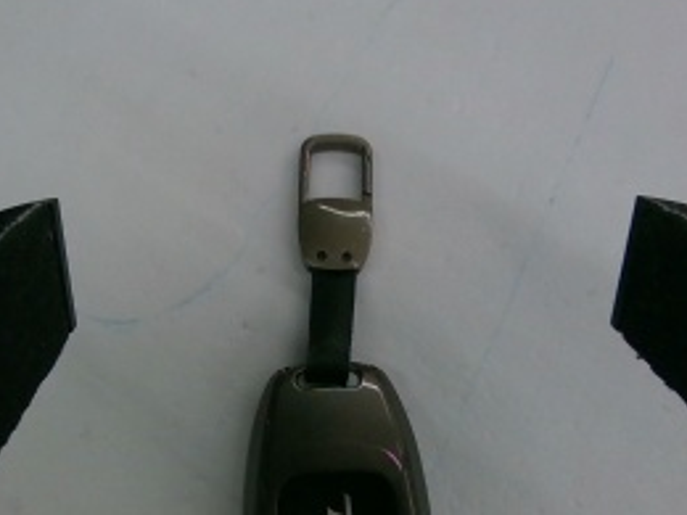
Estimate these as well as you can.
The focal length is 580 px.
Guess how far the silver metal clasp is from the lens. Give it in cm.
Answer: 15.9 centimeters
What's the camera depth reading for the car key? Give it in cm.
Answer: 12.6 centimeters
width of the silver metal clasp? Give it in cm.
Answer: 2.0 centimeters
